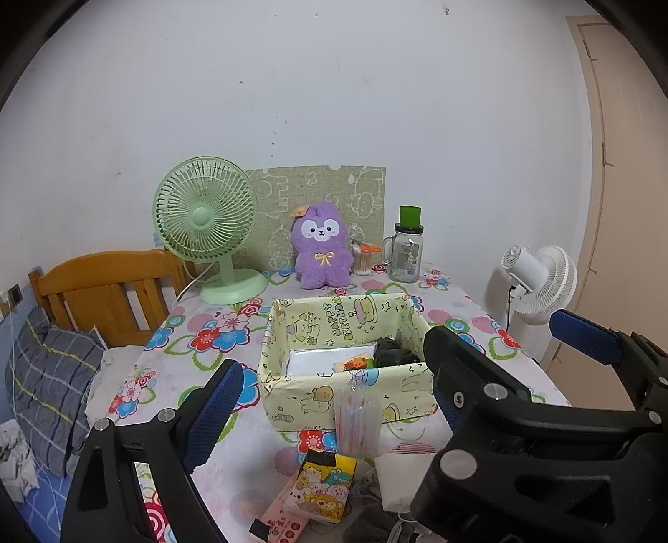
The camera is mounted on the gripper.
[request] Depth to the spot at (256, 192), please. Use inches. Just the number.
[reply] 24.3
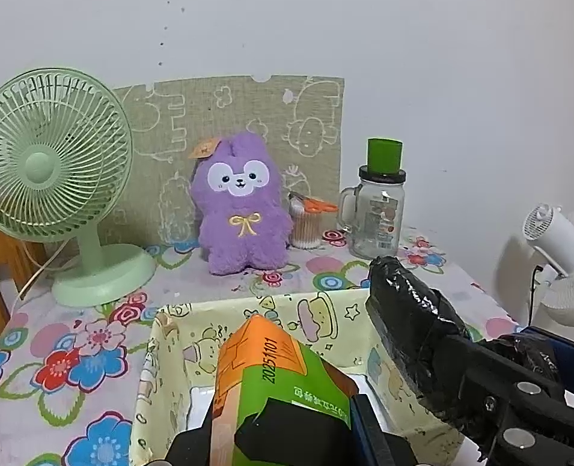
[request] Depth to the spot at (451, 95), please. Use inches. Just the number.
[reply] 25.1
